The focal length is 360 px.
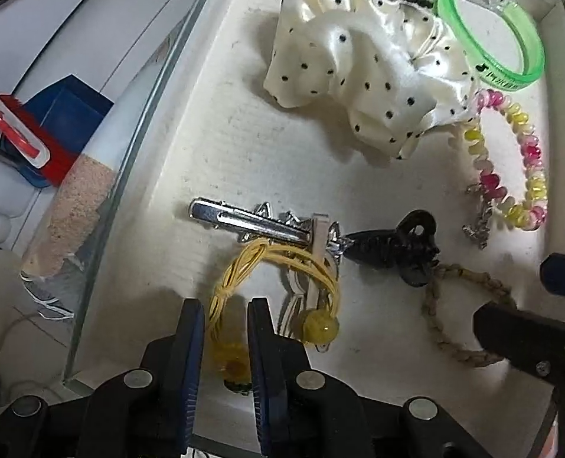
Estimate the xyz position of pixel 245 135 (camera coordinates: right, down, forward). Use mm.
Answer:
(-15, -39, 149)

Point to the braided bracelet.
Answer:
(436, 327)

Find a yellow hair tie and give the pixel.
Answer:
[253, 262]

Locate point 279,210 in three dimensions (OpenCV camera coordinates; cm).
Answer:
(-0.1, -0.8, 14.7)

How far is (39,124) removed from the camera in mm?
621

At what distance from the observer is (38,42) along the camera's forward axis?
0.637m

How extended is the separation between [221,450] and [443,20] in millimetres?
224

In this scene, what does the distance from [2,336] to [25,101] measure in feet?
1.888

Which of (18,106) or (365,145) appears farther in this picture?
(18,106)

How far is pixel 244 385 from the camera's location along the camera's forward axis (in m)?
0.132

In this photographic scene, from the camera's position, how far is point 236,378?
0.428ft

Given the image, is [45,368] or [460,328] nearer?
[460,328]

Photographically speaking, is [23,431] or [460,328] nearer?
[23,431]

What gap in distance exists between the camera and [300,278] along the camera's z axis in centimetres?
14.2

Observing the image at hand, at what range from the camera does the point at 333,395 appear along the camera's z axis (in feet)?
0.251

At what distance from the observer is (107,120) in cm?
15.9

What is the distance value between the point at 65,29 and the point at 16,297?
68.7 cm

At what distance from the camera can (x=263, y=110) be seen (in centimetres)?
15.1

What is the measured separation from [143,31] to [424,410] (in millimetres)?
933

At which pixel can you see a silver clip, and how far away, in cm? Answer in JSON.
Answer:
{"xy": [241, 218], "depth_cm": 13.9}
